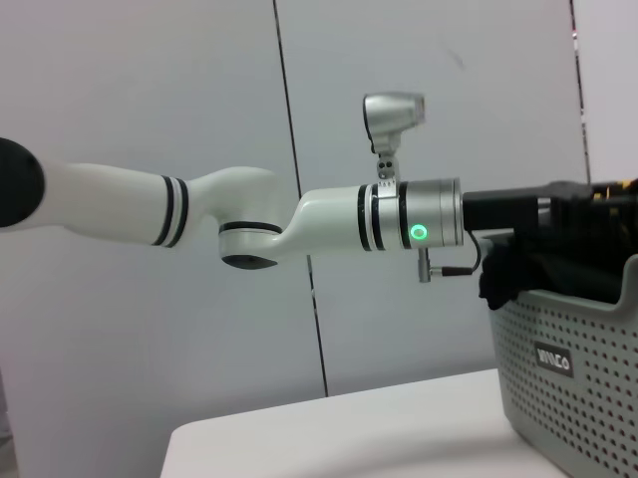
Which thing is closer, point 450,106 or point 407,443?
point 407,443

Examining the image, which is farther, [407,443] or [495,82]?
[495,82]

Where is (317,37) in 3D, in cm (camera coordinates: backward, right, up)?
(-78.3, -1.1, 26.3)

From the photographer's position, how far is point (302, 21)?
2.554 ft

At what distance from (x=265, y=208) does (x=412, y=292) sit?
36.7 cm

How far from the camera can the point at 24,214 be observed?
431 millimetres

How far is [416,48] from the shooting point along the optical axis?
80.2 centimetres

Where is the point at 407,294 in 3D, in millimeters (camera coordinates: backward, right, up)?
(-834, 113, -74)

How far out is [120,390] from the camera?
778 millimetres

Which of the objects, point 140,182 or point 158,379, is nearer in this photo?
point 140,182

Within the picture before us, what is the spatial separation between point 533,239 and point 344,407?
1.160ft

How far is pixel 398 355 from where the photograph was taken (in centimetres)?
84.0

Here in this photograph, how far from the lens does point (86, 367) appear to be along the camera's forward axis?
0.77 m

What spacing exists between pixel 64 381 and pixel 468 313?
540mm

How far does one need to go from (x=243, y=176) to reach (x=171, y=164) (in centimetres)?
28.2

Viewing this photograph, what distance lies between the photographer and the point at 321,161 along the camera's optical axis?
0.80 metres

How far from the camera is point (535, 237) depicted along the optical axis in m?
0.49

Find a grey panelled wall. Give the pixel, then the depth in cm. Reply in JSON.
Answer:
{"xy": [449, 100], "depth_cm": 81.4}
